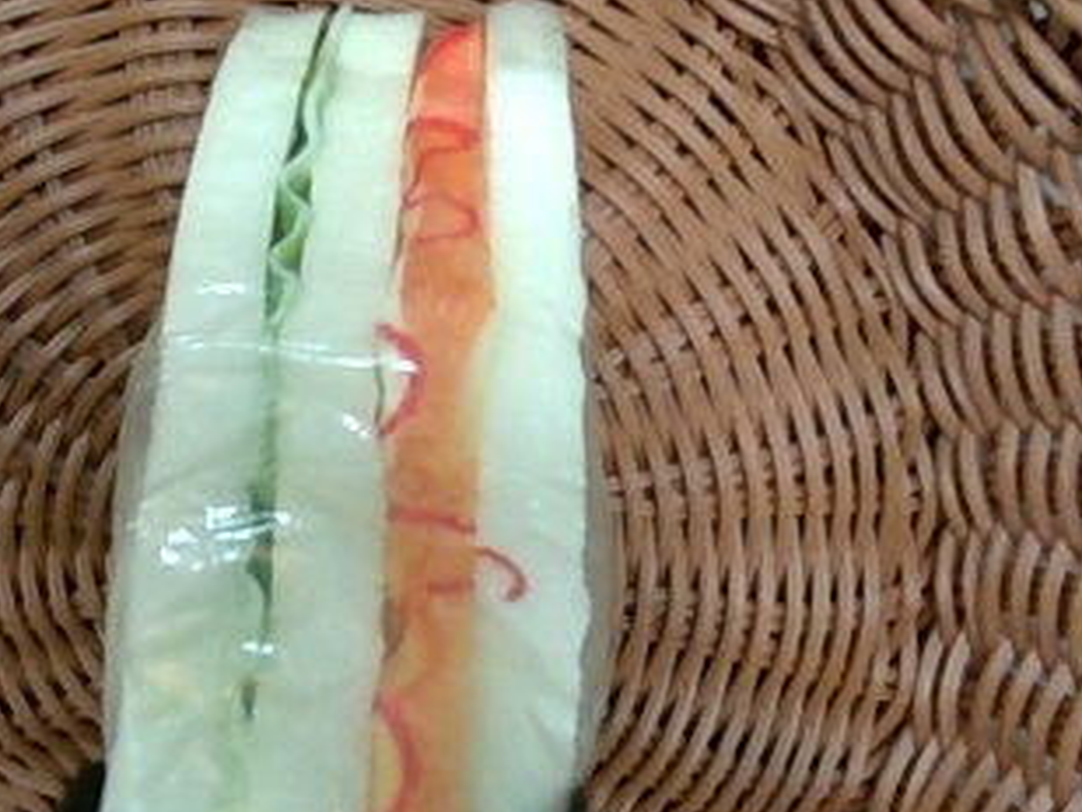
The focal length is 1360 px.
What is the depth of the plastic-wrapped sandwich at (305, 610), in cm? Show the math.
Real size: about 5.2 cm
Edge pixels: (112, 594), (604, 637)
Size in the image = sqrt((604 - 112)^2 + (637 - 594)^2) = 494 px
Depth = focal length * real size / size in the image = 1360 * 5.2 / 494 = 14.3 cm
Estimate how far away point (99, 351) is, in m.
0.221
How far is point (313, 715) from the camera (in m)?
0.134
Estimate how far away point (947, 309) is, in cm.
21.2
